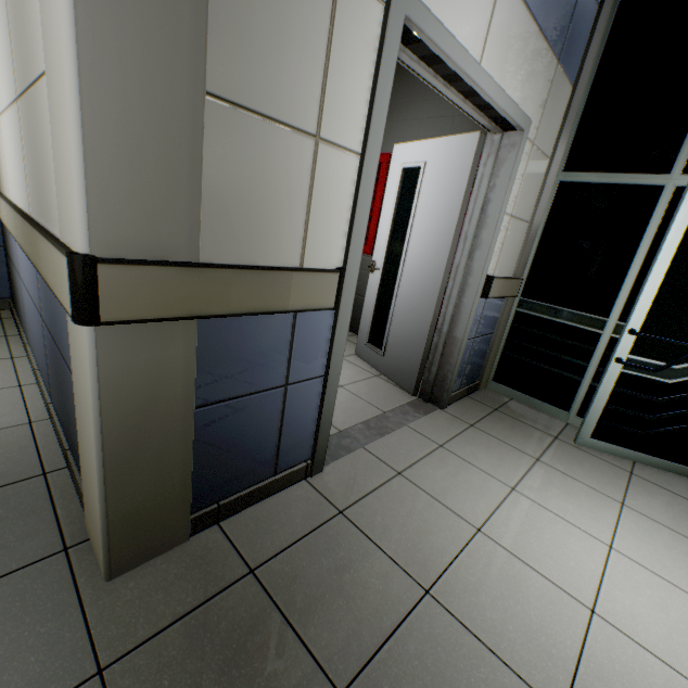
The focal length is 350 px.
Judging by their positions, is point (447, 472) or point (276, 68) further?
point (447, 472)

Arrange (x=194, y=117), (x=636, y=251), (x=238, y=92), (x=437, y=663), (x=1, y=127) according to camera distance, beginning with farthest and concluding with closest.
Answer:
(x=636, y=251) > (x=1, y=127) > (x=437, y=663) > (x=238, y=92) > (x=194, y=117)

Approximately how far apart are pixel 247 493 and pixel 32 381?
73.1 inches

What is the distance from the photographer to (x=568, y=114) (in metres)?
2.72

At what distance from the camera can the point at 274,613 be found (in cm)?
124

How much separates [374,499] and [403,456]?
0.47m

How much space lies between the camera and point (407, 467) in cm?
215

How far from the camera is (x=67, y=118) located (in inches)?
31.8

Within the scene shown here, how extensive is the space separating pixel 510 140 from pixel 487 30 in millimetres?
762

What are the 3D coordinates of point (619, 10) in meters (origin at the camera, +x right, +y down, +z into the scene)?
(2.06, -2.50, 2.60)

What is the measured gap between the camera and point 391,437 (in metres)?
2.42

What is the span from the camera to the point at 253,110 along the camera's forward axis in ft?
3.50

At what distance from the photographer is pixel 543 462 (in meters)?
2.45

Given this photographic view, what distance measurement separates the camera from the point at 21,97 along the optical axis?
1434 millimetres

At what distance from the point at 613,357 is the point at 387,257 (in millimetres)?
1968

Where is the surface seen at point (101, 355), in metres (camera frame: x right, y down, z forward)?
(-0.68, 0.03, 0.98)

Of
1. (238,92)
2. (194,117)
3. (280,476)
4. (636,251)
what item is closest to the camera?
(194,117)

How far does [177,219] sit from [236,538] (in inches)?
50.7

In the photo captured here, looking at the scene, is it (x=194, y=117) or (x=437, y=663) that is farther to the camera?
(x=437, y=663)

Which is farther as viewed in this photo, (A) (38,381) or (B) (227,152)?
(A) (38,381)

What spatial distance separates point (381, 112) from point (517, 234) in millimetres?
1987

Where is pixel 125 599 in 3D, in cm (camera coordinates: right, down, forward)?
(-75, 88, 120)

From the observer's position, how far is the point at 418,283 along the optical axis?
296cm
